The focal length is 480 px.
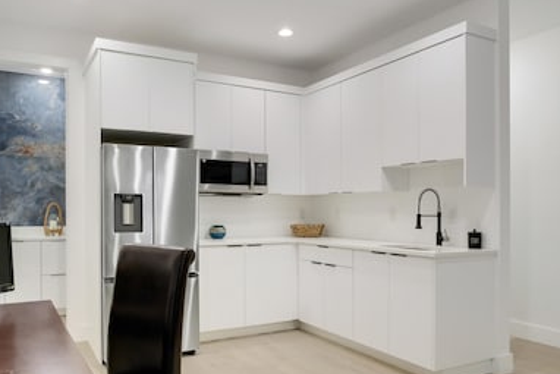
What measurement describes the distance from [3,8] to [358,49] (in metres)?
3.19

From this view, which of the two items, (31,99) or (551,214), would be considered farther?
(31,99)

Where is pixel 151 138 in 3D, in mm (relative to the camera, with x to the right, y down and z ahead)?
(-1207, -445, 4515)

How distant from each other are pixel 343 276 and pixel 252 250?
90 centimetres

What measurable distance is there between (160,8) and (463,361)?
3533mm

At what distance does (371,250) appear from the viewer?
3.77m

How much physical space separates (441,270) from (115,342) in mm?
2208

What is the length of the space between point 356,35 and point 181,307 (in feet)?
11.8

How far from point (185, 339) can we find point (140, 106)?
78.1 inches

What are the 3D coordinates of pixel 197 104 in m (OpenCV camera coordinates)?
(-0.79, -0.77, 4.61)

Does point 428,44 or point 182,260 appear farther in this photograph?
point 428,44

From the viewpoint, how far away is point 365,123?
4348 millimetres

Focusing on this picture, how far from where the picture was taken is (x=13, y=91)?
5.81 metres

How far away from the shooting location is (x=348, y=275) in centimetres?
403

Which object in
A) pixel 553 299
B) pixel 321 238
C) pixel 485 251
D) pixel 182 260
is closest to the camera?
pixel 182 260

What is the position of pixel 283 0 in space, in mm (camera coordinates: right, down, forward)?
(20, -1428, 3863)

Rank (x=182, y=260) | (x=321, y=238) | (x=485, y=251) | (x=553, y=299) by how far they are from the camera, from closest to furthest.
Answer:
(x=182, y=260), (x=485, y=251), (x=553, y=299), (x=321, y=238)

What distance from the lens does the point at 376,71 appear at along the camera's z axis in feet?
13.9

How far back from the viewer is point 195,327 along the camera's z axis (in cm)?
399

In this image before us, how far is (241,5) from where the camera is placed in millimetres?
3930

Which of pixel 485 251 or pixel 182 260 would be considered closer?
pixel 182 260

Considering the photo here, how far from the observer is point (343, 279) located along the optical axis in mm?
4085

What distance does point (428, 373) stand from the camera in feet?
11.0
